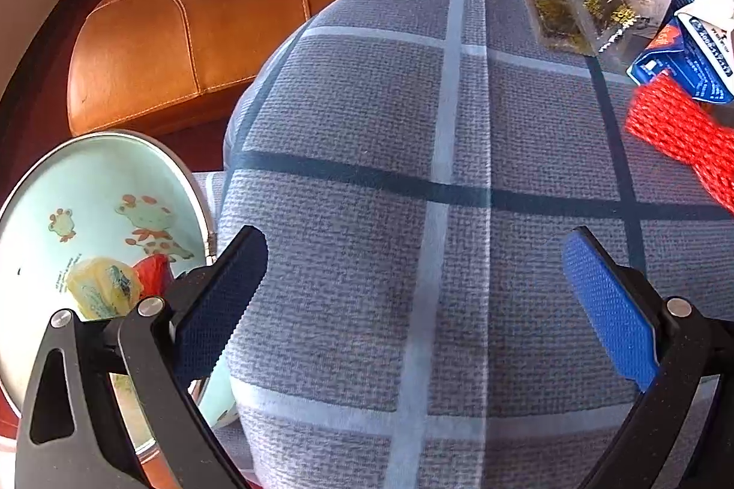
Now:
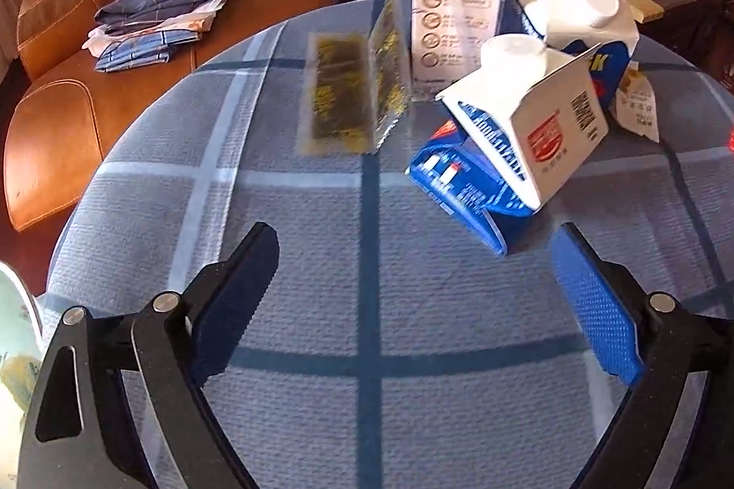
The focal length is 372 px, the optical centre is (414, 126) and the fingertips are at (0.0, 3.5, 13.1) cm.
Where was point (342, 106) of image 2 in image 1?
[563, 16]
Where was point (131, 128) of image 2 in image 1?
[341, 1]
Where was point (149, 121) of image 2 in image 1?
out of view
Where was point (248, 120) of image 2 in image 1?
[482, 11]
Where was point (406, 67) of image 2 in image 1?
out of view
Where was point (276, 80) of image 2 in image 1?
out of view
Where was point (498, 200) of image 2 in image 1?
[703, 94]
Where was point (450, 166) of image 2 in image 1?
[664, 69]
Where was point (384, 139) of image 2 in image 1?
[607, 45]
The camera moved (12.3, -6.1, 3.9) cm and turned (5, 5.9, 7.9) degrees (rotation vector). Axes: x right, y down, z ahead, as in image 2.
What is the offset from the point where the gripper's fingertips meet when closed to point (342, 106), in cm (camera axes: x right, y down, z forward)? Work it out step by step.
Match in image 1: (563, 16)
Lens distortion: too large to triangulate
Estimated depth ≈ 24.4 cm
Right of the camera = (x − centre x) × depth ÷ focal length = (342 − 414) × 24.4 ÷ 372 = -4.7 cm
Down from the camera = (y − centre y) × depth ÷ focal length = (106 − 126) × 24.4 ÷ 372 = -1.3 cm
From the fingertips = (right, down, depth) − fingertips = (-4.7, -1.3, 24.4) − (0.0, 3.5, 13.1) = (-4.7, -4.8, 11.3) cm
Would the fingertips close on that exact spot? no
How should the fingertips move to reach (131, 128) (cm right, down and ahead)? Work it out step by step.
Match in image 1: (341, 1)
Lens distortion: too large to triangulate
Estimated depth ≈ 22.1 cm
Right of the camera ≈ -21.4 cm
Down from the camera ≈ 0.1 cm
From the fingertips = (right, down, depth) − fingertips = (-21.4, 0.1, 22.1) − (0.0, 3.5, 13.1) = (-21.4, -3.4, 9.0) cm
Would the fingertips close on that exact spot? no
